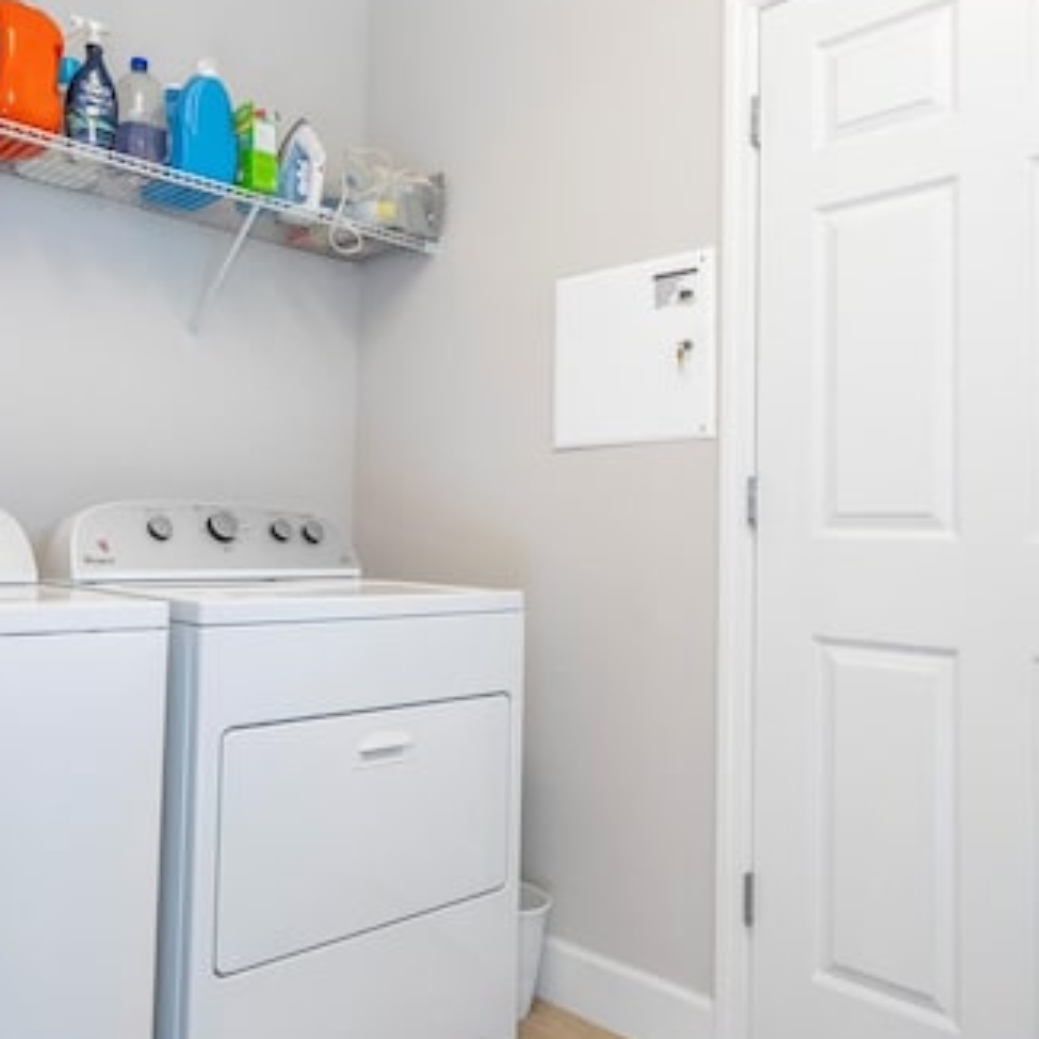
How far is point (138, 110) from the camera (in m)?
2.129
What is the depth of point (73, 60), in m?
2.213
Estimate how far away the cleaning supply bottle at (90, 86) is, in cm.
202.3
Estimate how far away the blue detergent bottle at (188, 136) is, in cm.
216.4
